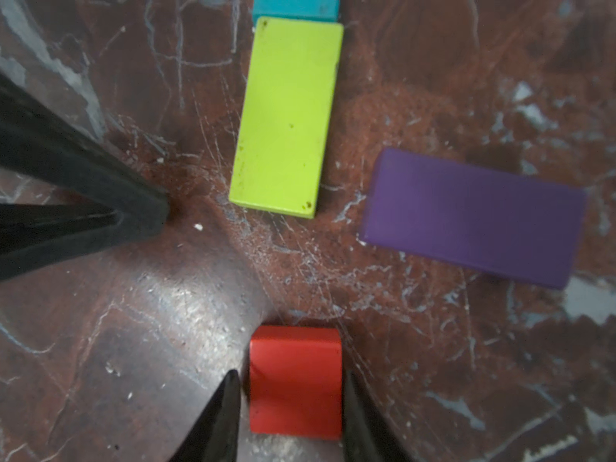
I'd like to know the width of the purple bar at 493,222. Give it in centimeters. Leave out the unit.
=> 2.9
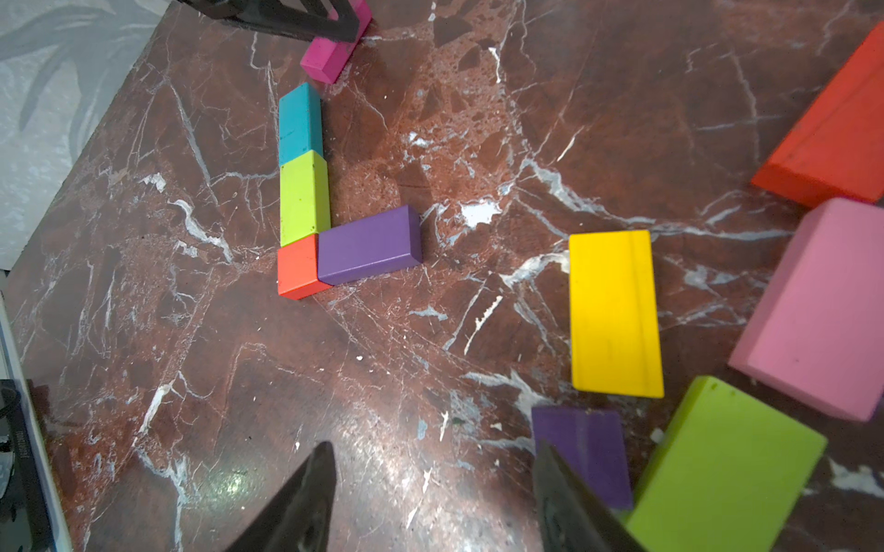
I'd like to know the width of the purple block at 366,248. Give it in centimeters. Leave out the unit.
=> 3.1
